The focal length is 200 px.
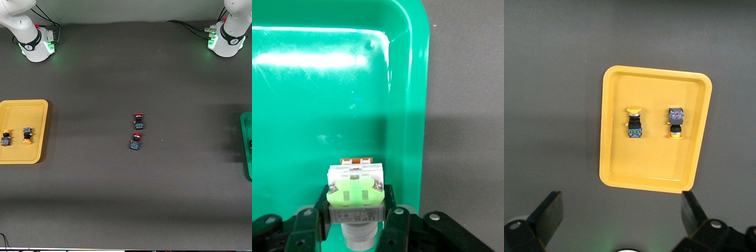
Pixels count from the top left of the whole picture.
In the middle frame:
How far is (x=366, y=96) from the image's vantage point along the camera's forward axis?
169 mm

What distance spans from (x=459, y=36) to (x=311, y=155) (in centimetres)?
15.8

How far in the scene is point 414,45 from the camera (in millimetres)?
137

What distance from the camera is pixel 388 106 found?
0.171 m

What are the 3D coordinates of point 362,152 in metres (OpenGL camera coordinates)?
(-0.014, -0.024, -0.177)

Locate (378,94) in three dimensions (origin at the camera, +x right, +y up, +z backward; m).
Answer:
(0.000, 0.026, -0.169)

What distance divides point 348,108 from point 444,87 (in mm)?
83

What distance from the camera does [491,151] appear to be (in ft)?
0.600

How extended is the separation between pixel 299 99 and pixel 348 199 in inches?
3.59

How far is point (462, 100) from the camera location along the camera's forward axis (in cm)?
17.4

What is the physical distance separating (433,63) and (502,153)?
0.101 metres

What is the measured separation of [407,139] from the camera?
0.148m

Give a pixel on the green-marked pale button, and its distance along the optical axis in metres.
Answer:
(356, 192), 0.132 metres

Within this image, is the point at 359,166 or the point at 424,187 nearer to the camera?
the point at 359,166

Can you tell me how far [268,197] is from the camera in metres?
0.181

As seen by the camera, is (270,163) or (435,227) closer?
(435,227)

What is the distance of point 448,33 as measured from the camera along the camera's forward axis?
16.5 cm

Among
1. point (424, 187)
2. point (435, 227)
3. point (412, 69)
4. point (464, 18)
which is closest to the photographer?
point (435, 227)

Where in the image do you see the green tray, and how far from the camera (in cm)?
[306,104], 16.8 cm
